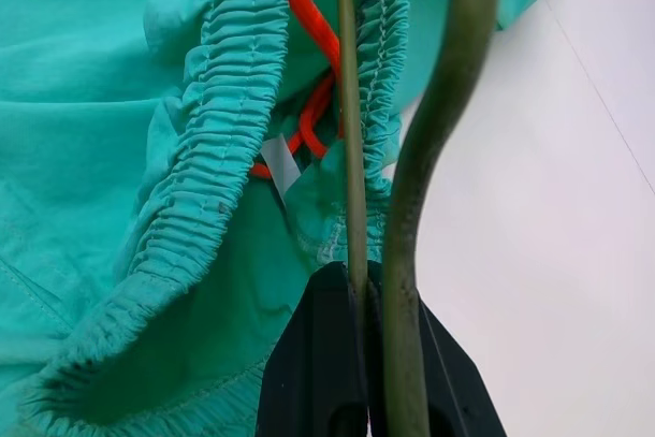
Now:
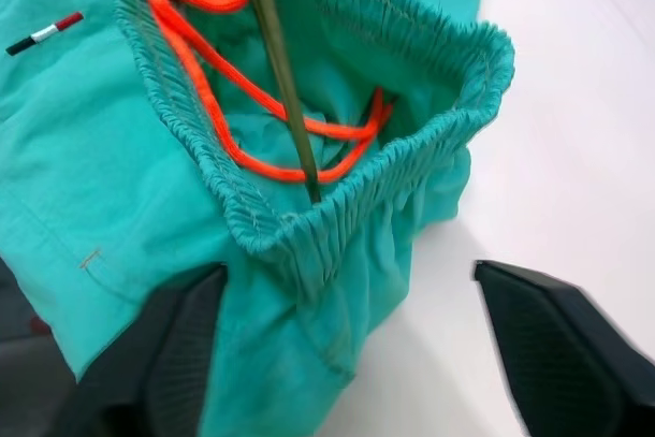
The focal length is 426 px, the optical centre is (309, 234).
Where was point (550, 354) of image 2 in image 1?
on the gripper
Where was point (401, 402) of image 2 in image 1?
out of view
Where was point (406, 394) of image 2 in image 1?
out of view
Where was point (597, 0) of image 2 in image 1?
[614, 154]
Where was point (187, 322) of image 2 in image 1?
on the gripper
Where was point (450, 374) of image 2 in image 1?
out of view
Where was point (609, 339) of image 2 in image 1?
on the gripper
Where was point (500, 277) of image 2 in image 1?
on the gripper
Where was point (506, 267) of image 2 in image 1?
on the gripper
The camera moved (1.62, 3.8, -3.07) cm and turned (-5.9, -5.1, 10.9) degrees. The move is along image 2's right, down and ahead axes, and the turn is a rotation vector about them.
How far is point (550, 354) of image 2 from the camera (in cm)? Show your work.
In image 1: it moves with the camera, so can't triangulate
Depth ≈ 7.4 cm
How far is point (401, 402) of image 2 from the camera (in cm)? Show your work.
In image 1: out of view, so can't triangulate
Depth ≈ 17.8 cm
